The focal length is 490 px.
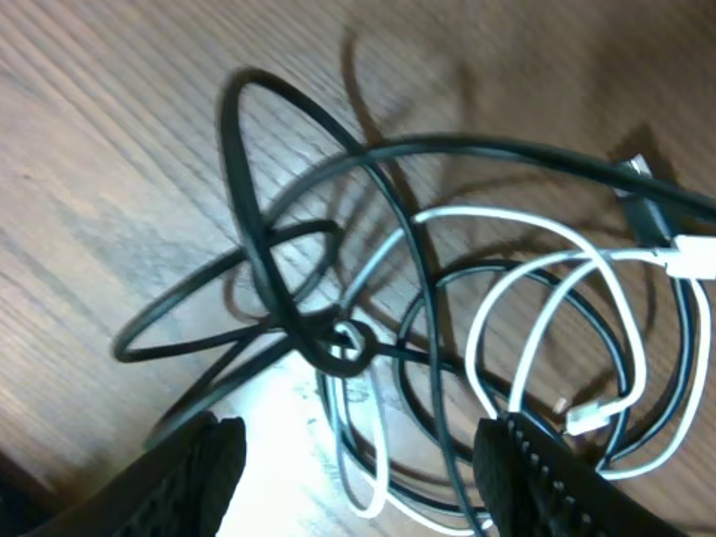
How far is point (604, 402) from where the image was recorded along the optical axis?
0.591 ft

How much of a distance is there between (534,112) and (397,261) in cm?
7.1

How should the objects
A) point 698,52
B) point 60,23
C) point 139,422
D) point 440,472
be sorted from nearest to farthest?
point 698,52 < point 60,23 < point 440,472 < point 139,422

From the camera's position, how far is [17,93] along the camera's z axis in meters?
0.194

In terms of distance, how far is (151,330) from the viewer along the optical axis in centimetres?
21.9

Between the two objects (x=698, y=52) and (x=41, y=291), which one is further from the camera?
(x=41, y=291)

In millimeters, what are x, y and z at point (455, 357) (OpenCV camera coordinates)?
(39, 36, 195)

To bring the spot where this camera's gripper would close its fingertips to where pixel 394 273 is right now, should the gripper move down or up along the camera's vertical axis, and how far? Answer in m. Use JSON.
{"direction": "up", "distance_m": 0.032}

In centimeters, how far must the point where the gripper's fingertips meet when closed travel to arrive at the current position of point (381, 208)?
10.3

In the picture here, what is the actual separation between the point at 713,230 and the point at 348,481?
0.179 metres

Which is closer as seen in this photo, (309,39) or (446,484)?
(309,39)

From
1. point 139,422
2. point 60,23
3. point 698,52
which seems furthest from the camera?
point 139,422

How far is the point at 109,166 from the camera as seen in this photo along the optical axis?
0.644 feet

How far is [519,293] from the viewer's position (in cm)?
18.1

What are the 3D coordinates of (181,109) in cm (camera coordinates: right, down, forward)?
(-6.7, -6.0, 18.3)

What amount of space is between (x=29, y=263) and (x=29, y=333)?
38 millimetres

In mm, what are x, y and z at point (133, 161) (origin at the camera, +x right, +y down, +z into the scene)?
(-90, -43, 194)

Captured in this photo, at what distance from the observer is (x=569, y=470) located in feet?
0.227

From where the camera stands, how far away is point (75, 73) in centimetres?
18.6

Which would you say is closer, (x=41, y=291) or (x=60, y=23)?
(x=60, y=23)

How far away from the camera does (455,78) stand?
6.36 inches

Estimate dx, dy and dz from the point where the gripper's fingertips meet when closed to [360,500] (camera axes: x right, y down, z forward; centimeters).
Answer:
(0.1, 7.6, 13.4)

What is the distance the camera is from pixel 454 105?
0.164m

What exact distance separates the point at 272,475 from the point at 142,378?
0.077 metres

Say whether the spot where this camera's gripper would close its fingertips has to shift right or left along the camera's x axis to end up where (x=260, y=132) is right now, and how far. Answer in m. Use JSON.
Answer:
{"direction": "left", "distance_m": 0.036}

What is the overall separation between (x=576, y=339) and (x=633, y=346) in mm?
19

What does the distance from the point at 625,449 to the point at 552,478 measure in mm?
147
